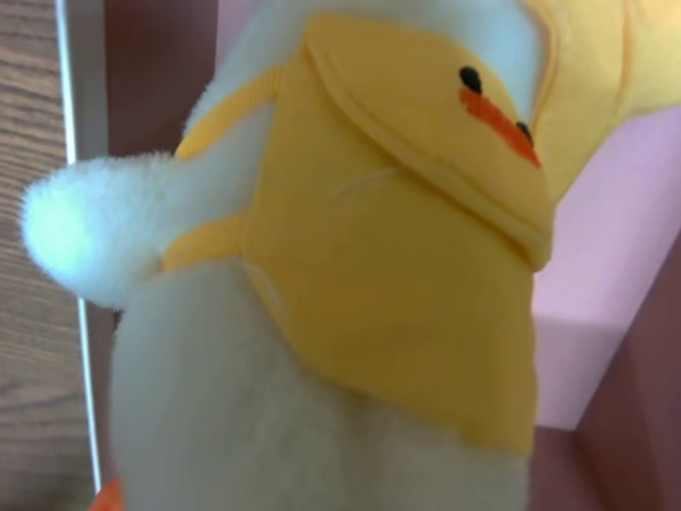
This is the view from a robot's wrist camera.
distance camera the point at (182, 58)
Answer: Depth: 131mm.
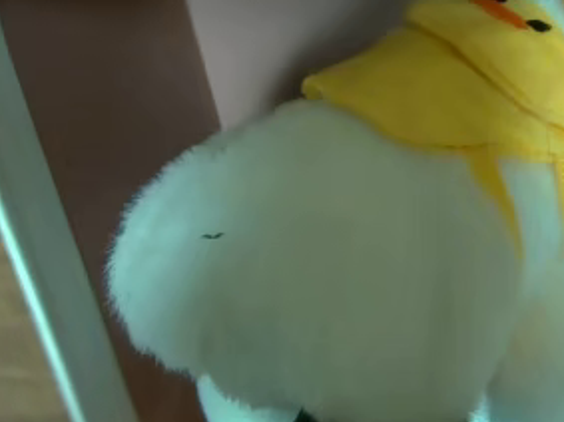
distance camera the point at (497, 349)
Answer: Depth: 78mm.
